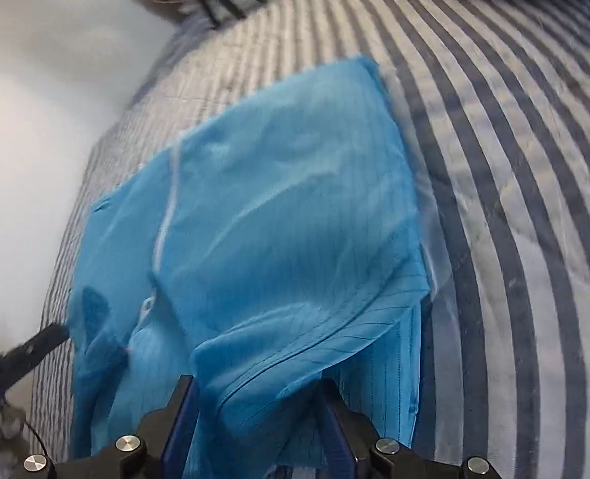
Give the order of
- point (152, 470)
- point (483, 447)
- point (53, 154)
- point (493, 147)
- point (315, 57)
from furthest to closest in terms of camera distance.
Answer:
point (53, 154), point (315, 57), point (493, 147), point (483, 447), point (152, 470)

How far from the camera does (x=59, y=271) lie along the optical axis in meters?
0.46

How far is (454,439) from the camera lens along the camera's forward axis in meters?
0.10

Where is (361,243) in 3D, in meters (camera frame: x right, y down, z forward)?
(0.024, 0.001, 0.114)

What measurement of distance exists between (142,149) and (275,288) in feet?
1.30

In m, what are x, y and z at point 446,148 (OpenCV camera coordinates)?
(0.081, -0.051, 0.153)

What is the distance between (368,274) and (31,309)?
624mm

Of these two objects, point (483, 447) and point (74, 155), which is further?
point (74, 155)

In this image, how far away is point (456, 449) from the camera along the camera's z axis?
0.10m

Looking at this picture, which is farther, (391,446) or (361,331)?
(361,331)

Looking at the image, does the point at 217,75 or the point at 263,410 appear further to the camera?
the point at 217,75

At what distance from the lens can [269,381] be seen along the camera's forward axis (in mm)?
98

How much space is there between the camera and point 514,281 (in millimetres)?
112

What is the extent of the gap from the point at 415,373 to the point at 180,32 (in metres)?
1.04

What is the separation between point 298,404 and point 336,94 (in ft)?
0.48

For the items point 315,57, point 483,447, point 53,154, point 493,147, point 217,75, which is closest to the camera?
point 483,447

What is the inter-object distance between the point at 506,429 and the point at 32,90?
91.3cm

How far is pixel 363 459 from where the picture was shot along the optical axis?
64mm

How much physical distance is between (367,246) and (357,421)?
2.34 inches

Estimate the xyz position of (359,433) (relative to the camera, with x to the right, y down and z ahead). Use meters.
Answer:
(0.019, 0.052, 0.075)

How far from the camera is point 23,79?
47.8cm

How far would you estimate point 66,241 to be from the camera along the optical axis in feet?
1.66

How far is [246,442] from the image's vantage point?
0.336 ft
